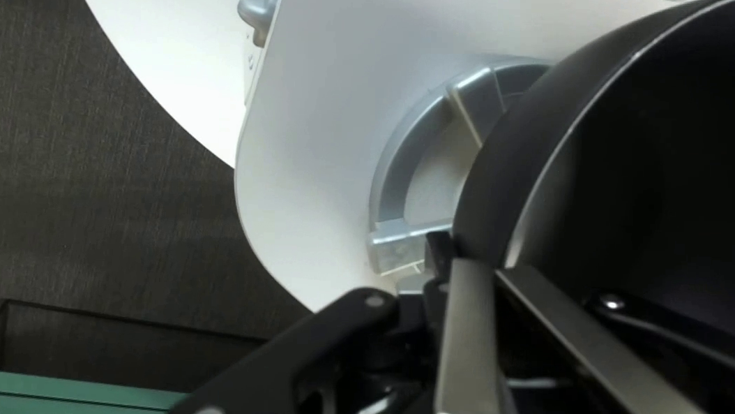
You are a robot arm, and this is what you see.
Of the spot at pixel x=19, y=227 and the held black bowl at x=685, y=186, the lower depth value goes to the held black bowl at x=685, y=186.
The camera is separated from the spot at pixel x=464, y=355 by 9.3 centimeters.
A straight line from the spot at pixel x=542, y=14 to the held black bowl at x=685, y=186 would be 9.1 centimeters long.
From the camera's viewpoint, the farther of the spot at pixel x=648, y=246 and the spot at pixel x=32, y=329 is the spot at pixel x=32, y=329.
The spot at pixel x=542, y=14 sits 21.1 centimeters from the camera.
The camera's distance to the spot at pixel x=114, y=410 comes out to 125.5 centimeters.
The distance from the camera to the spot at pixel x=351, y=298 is 12.0 centimeters.
